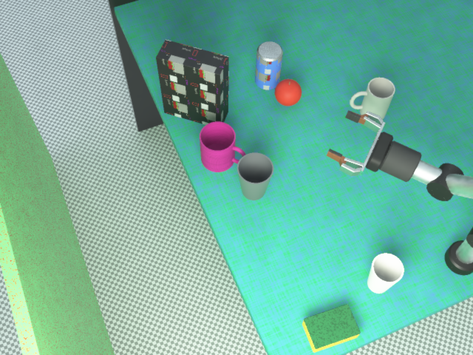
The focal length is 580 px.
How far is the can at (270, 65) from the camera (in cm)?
143.8
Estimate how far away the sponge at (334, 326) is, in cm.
124.1
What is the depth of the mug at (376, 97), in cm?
143.1
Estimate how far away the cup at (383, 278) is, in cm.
130.5
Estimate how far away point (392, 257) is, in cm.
123.5
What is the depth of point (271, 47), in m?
1.475
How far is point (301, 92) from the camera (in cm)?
150.3
